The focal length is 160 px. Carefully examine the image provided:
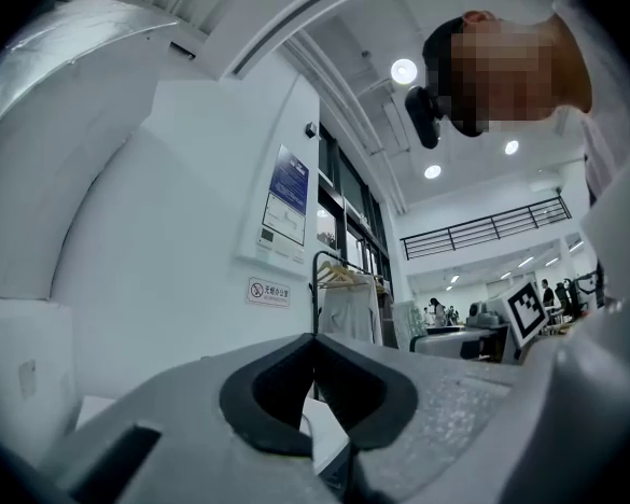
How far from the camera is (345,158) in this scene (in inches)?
144.93

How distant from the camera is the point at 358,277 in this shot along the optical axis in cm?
113.0

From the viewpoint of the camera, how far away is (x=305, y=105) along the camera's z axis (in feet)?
5.356

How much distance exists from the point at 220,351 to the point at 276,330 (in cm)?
28.0

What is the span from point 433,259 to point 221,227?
6.155m

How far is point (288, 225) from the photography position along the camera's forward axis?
0.890 m

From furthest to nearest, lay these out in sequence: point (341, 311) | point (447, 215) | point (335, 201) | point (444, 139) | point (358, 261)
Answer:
point (447, 215)
point (444, 139)
point (358, 261)
point (335, 201)
point (341, 311)

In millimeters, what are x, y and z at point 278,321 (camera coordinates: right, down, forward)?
(-177, 336, 739)

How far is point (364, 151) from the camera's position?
3712 mm

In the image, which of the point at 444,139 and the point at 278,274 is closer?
the point at 278,274

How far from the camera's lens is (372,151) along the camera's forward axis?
3683 mm

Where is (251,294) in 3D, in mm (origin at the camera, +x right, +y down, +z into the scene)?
(-275, 184, 664)

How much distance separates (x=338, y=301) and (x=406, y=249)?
529.0cm

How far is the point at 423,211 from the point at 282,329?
669.6 centimetres

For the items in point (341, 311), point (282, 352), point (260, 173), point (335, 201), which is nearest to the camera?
point (282, 352)

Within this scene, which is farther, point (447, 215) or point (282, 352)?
point (447, 215)

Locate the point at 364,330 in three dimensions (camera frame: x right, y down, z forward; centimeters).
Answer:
(34.0, 53.3, 102.4)

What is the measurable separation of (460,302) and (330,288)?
677.3 cm

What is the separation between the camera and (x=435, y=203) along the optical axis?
533.5 centimetres

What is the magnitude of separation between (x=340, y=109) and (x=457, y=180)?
4.873m

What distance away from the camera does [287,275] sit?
85.6 centimetres

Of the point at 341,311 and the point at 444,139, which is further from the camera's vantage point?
the point at 444,139

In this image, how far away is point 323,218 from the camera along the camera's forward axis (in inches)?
84.00
